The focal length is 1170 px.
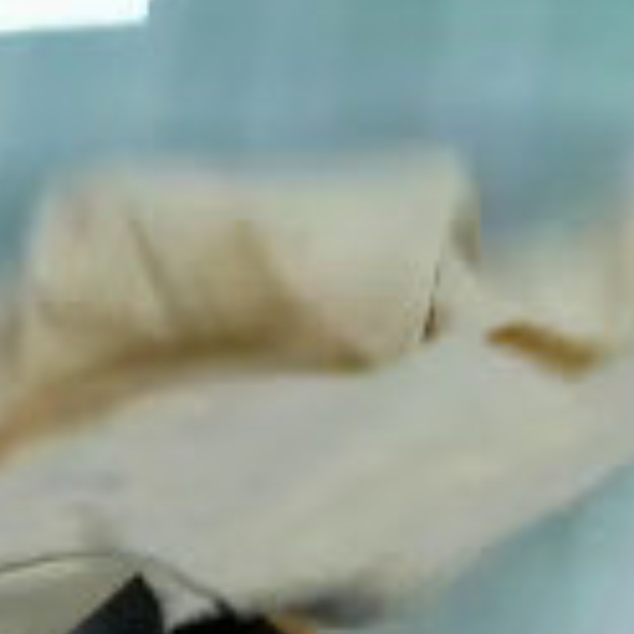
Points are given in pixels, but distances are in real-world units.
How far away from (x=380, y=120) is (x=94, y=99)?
12.8cm

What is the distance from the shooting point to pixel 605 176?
1.403 feet

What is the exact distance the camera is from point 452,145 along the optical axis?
44.8cm

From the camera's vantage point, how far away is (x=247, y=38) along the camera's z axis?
48.1cm

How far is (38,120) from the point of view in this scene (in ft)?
1.668

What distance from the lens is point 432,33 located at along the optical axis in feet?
1.495

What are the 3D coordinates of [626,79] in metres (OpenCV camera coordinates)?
(0.106, -0.083, 0.431)

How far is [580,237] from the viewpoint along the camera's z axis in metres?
0.421

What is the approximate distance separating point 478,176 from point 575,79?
1.85 inches

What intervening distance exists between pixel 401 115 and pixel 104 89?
13.2cm

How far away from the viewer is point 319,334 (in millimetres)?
393

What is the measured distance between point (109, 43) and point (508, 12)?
16.7cm

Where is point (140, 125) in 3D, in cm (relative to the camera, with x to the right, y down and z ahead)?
(-7.4, -8.1, 49.3)

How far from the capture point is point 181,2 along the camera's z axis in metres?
0.493

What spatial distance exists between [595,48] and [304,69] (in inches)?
4.28

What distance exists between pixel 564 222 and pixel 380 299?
7.9 centimetres

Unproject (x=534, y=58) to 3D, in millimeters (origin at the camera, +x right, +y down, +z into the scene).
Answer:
(77, -93, 443)

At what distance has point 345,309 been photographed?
0.392 m
